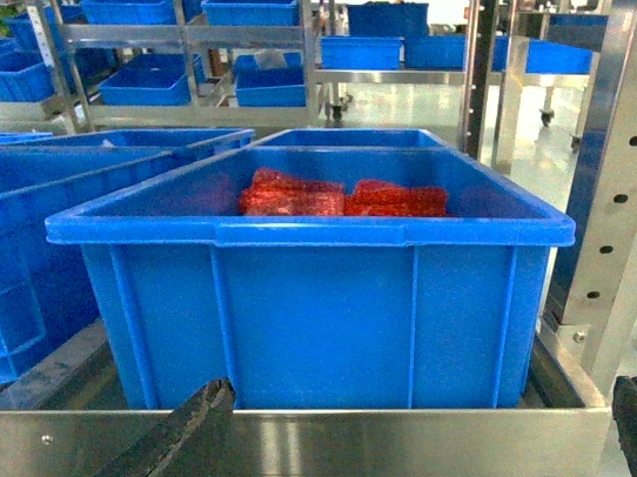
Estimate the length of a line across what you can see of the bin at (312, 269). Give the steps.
Real span ≈ 31.2 cm
Edge pixels: (88, 270), (546, 268)
Apparent span = √((546 − 88)² + (270 − 268)²) = 458 px
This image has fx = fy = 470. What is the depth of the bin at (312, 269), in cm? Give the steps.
Distance = focal length × real span / apparent span = 470 × 31.2 / 458 = 32.0 cm
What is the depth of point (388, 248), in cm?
31.0
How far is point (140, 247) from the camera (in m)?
0.308
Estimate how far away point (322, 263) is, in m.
0.314
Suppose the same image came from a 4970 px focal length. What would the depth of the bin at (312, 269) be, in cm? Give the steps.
Distance = focal length × real span / apparent span = 4970 × 31.2 / 458 = 338.6 cm
